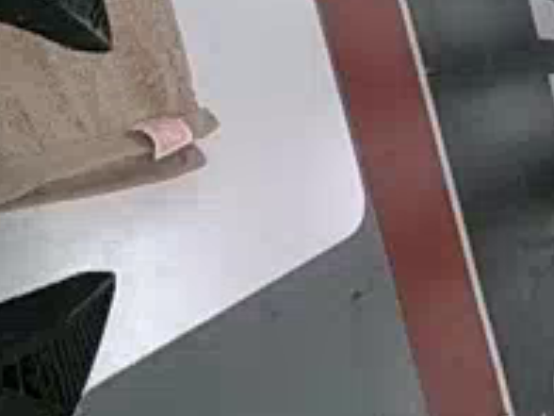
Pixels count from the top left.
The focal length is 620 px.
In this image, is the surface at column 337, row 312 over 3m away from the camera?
no

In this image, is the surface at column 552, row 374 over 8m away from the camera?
no

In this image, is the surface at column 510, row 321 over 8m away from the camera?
no

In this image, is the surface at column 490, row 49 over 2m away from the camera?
yes

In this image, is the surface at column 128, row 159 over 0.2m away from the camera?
yes

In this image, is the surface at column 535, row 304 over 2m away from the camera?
yes

